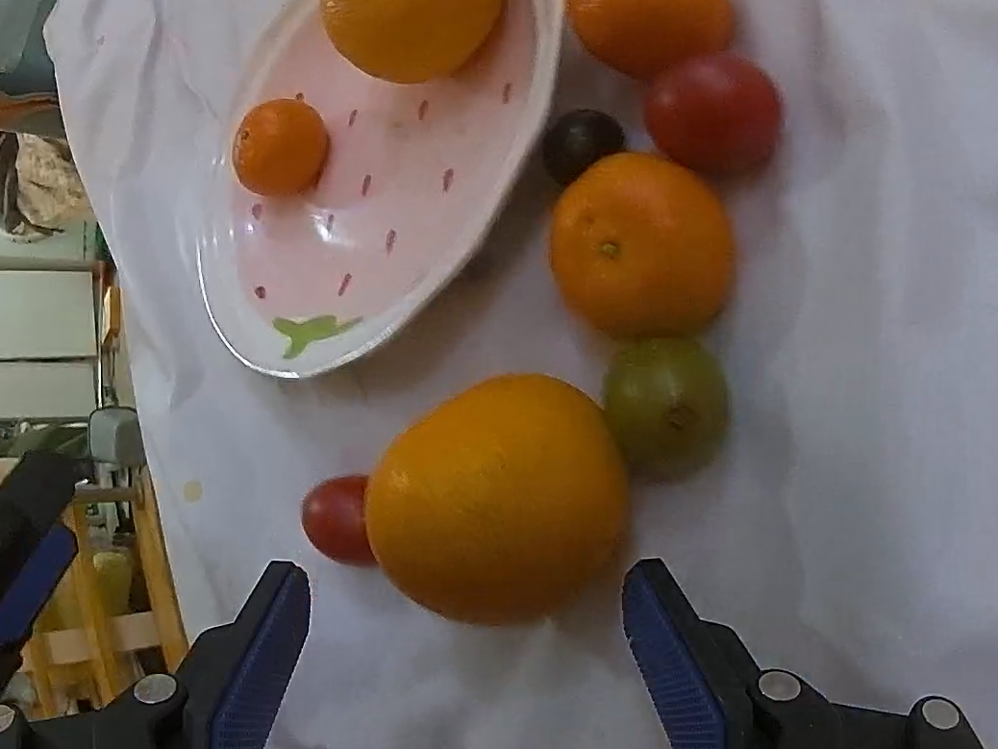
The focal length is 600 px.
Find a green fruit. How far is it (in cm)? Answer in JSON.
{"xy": [666, 389], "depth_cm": 11.6}
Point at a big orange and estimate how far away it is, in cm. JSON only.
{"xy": [639, 233], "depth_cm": 11.6}
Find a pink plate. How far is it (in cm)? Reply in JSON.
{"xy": [308, 281], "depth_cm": 22.8}
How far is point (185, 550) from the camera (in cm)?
26.4
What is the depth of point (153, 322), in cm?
28.0
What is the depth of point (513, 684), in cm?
15.9
